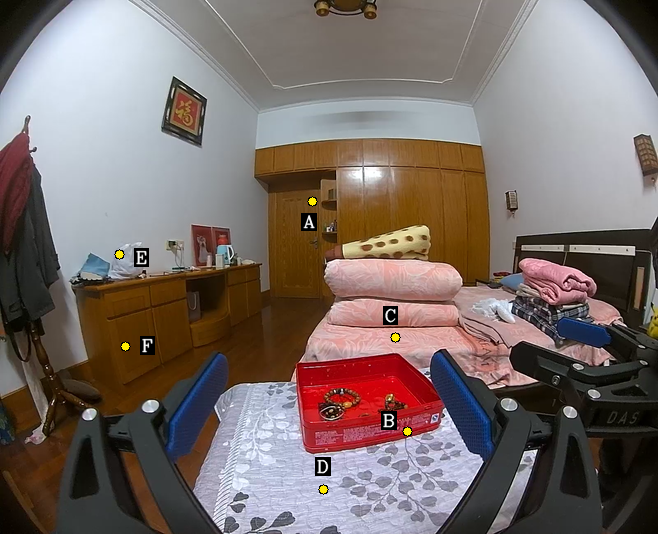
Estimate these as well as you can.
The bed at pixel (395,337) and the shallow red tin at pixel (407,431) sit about 27.2 inches from each other.
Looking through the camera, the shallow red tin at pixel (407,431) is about 13.9 inches away.
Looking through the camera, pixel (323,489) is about 9.9 inches away.
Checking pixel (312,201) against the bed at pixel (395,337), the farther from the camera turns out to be pixel (312,201).
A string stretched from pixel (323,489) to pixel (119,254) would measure 65.7 inches.
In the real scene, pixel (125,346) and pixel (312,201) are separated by 135.6 inches, point to point.
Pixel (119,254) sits 46.4 inches from the camera.
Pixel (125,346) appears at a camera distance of 43.1 inches.
